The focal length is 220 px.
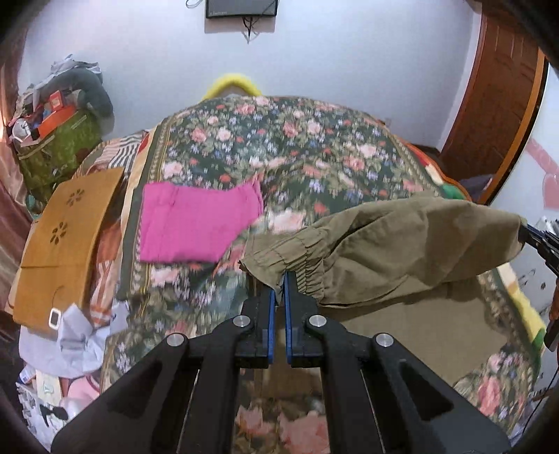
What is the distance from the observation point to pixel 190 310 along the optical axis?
28.2cm

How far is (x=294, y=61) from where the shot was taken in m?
1.09

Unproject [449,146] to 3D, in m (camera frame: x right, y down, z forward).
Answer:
(1.812, -0.844, 1.657)

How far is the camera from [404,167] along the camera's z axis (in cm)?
48.6

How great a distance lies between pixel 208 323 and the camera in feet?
0.69

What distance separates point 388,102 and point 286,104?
52.56 inches

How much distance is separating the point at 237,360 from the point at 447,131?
8.632 feet

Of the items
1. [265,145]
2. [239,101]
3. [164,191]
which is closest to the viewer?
[164,191]

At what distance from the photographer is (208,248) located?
0.35 m

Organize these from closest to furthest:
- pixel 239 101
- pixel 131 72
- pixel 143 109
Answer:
pixel 239 101, pixel 131 72, pixel 143 109

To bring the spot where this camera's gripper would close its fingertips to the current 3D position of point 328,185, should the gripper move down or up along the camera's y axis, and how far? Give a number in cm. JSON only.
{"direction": "up", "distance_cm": 10.1}

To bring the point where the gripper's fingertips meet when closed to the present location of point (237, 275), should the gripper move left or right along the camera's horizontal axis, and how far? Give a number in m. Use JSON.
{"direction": "left", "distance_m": 0.052}

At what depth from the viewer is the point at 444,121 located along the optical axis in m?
1.60

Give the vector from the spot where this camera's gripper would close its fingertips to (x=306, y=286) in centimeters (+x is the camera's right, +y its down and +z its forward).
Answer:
(1.9, 0.9, 1.8)

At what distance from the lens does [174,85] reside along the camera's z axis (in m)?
1.03

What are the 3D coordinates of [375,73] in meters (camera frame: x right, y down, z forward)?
(0.710, -1.139, 1.199)

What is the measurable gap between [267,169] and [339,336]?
1.479ft

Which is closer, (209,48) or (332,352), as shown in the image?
(332,352)

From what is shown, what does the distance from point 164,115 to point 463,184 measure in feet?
8.02

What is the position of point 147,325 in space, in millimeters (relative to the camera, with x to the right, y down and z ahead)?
(-185, 140, 233)

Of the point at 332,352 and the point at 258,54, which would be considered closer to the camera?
the point at 332,352

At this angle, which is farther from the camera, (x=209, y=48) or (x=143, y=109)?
(x=143, y=109)

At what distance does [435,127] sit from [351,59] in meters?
1.28

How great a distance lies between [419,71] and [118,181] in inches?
84.09

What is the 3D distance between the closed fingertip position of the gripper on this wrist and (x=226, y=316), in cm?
12.6

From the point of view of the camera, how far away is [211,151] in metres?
0.51

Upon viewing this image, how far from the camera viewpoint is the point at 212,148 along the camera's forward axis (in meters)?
0.52
